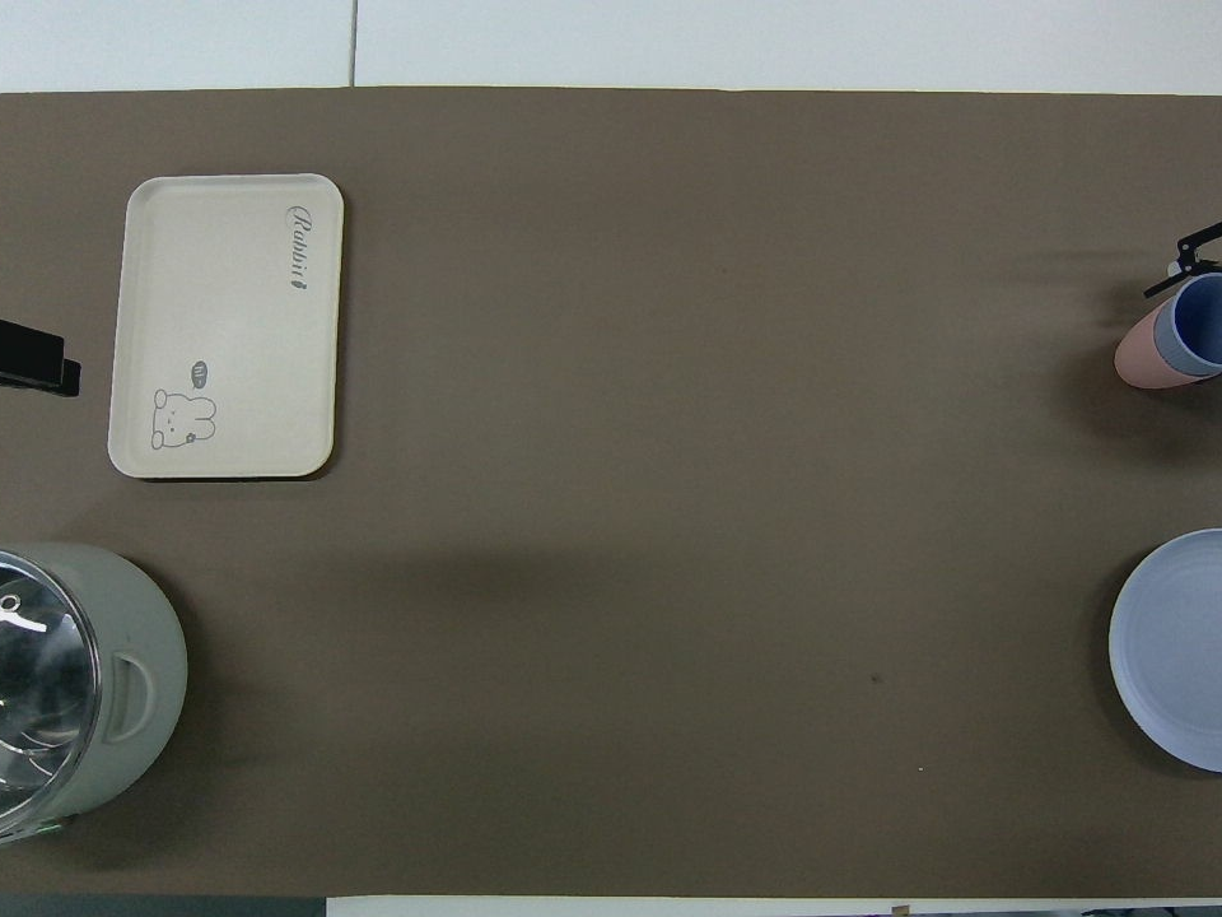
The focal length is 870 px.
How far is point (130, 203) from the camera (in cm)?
88.1
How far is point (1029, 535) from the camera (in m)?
0.850
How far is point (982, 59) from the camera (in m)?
0.909
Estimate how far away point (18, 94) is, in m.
0.915
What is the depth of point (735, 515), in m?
0.849
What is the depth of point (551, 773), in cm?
82.4
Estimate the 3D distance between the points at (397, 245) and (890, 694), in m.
0.661
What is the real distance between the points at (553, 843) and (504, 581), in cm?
24.9
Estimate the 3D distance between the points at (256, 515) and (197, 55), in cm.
49.2
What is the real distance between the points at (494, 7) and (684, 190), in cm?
28.3
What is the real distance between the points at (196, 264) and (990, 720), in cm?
90.7
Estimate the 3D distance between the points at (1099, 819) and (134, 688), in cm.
86.3
